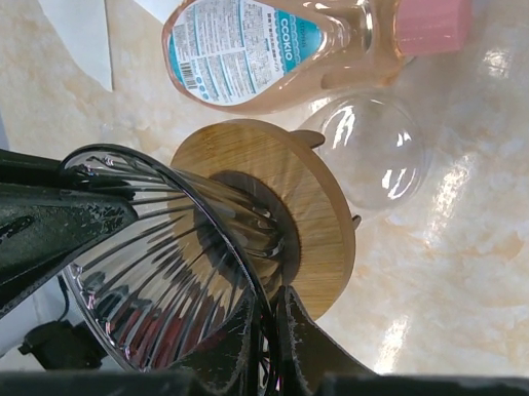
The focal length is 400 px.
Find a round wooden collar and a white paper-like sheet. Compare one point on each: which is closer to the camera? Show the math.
Round wooden collar: pixel (257, 149), depth ≈ 16.1 cm
White paper-like sheet: pixel (74, 10), depth ≈ 40.3 cm
Compare the depths: 16.1 < 40.3
Closer: round wooden collar
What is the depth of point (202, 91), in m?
0.289
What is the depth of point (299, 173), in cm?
15.5
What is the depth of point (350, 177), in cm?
30.5
